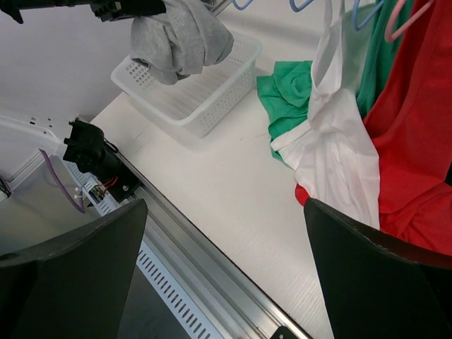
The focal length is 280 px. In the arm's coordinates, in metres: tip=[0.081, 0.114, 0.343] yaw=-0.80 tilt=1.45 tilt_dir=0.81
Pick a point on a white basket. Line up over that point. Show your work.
White basket: at (198, 111)
Where the gripper would land: (295, 295)
Gap right in the image ≈ -0.132 m
Gap up in the image ≈ 0.326 m
Image right, in the arm's axes = (cos(yaw), sin(yaw)) = (cos(-0.80), sin(-0.80)) = (0.697, -0.717)
Image up, in the arm's axes = (-sin(yaw), cos(yaw)) = (0.717, 0.697)
Move = gap right × image right + gap up × image up = -0.132 × (0.697, -0.717) + 0.326 × (0.717, 0.697) = (0.142, 0.322) m
New position = tip + move = (0.081, 0.114) + (0.142, 0.322) = (0.223, 0.436) m
Distance to move = √(0.142² + 0.322²) = 0.352 m
Lined up before moving (within 0.02 m)? 0.352 ≥ 0.02, so no
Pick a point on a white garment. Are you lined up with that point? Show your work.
White garment: at (330, 151)
Where the gripper would land: (295, 295)
Gap right in the image ≈ 0.089 m
Gap up in the image ≈ 0.196 m
Image right, in the arm's axes = (cos(yaw), sin(yaw)) = (cos(-0.80), sin(-0.80)) = (0.697, -0.717)
Image up, in the arm's axes = (-sin(yaw), cos(yaw)) = (0.717, 0.697)
Move = gap right × image right + gap up × image up = 0.089 × (0.697, -0.717) + 0.196 × (0.717, 0.697) = (0.203, 0.073) m
New position = tip + move = (0.081, 0.114) + (0.203, 0.073) = (0.284, 0.187) m
Distance to move = √(0.203² + 0.073²) = 0.216 m
Lined up (within 0.02 m)? 0.216 ≥ 0.02, so no
